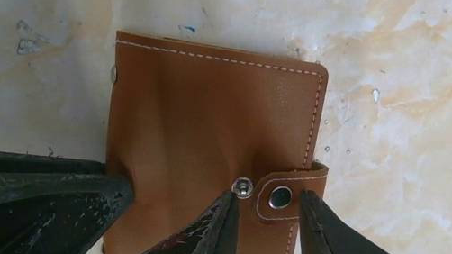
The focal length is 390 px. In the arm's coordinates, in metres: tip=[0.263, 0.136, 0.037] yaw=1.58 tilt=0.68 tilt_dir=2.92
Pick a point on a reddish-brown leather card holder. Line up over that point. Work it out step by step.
Reddish-brown leather card holder: at (217, 106)
Going straight down, the gripper lands at: (267, 190)
Error right in the image ~ -0.019 m
Error up in the image ~ 0.034 m
Image right, in the arm's axes = (cos(yaw), sin(yaw)) = (cos(1.58), sin(1.58)) = (-0.009, 1.000)
Image up, in the arm's axes = (-sin(yaw), cos(yaw)) = (-1.000, -0.009)
Move = error right * image right + error up * image up = -0.019 * (-0.009, 1.000) + 0.034 * (-1.000, -0.009) = (-0.034, -0.019) m
Target = tip + move = (0.263, 0.136) + (-0.034, -0.019) = (0.229, 0.117) m
Length of the move = sqrt((-0.034)**2 + (-0.019)**2) = 0.039 m
Lined up before the move (within 0.02 m)? 0.039 >= 0.02, so no
